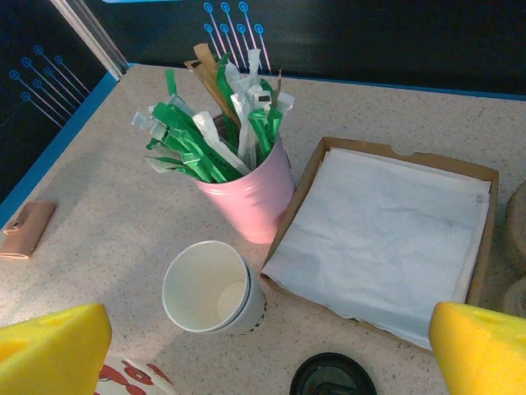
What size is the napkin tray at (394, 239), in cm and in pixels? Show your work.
Real size ~ 22.3 cm
Edge pixels: (295, 196), (485, 269)
Size in the image = sqrt((485 - 295)**2 + (269 - 196)**2) = 204 px
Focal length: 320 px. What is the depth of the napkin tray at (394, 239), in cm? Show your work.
Depth = focal length * real size / size in the image = 320 * 22.3 / 204 = 35.0 cm
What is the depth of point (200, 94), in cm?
65.1
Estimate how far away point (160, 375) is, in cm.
37.3
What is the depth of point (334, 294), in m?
0.364
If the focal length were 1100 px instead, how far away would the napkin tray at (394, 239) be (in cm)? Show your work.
Depth = focal length * real size / size in the image = 1100 * 22.3 / 204 = 120.2 cm
